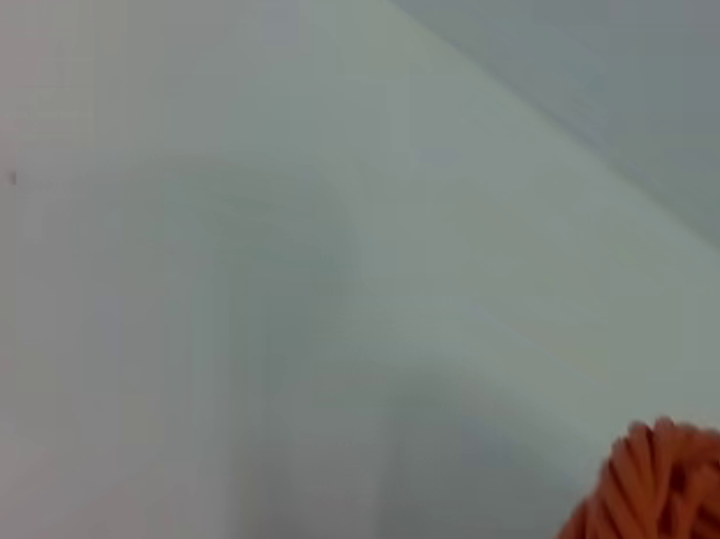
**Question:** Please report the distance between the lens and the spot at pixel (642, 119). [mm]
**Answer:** Looks like 520 mm.

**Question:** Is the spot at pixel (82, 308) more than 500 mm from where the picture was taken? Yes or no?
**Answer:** No.

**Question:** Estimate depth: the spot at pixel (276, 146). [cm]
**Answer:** Roughly 36.1 cm from the viewpoint.

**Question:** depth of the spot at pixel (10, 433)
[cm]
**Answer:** 25.2 cm or so.

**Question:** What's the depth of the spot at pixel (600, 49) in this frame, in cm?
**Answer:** That's 48.7 cm.

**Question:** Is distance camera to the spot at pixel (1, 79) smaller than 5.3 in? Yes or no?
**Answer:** No.

